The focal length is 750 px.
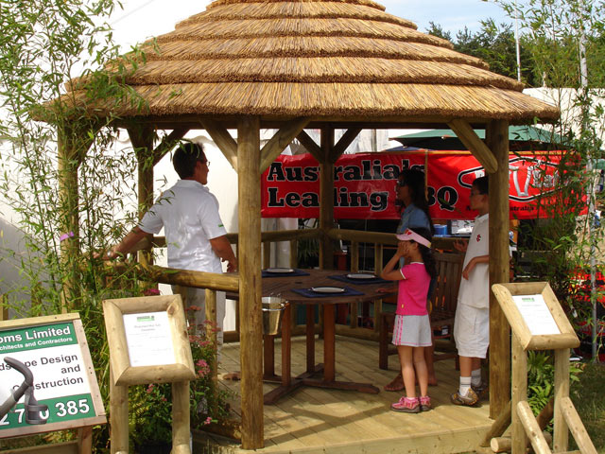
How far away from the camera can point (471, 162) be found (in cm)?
937

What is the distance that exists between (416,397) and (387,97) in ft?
7.99

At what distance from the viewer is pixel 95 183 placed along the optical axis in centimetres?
536

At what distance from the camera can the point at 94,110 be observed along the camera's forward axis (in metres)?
5.09

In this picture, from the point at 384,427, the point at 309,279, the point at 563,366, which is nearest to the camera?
the point at 563,366

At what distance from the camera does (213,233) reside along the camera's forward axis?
5629 mm

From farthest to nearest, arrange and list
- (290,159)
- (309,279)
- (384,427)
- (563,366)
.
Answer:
(290,159)
(309,279)
(384,427)
(563,366)

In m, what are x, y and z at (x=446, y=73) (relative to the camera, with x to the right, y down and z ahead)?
(1.07, -1.14, 5.58)

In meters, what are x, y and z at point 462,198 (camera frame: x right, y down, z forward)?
(2.00, -0.36, 9.38)

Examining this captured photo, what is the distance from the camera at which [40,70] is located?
486cm

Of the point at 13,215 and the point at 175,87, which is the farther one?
the point at 13,215

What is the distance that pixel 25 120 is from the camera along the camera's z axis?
4.93 metres

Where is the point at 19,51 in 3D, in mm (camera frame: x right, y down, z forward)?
(-1791, -1109, 4742)

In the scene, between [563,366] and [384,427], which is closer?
[563,366]

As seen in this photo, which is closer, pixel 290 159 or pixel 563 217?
pixel 563 217

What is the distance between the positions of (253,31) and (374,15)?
4.02ft

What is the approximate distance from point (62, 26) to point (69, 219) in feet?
4.24

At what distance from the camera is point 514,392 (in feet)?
15.7

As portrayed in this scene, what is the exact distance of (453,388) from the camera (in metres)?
6.78

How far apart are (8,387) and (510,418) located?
3235 mm

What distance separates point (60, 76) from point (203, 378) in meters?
2.27

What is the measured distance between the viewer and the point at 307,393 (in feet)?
21.3

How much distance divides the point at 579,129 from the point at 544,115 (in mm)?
839
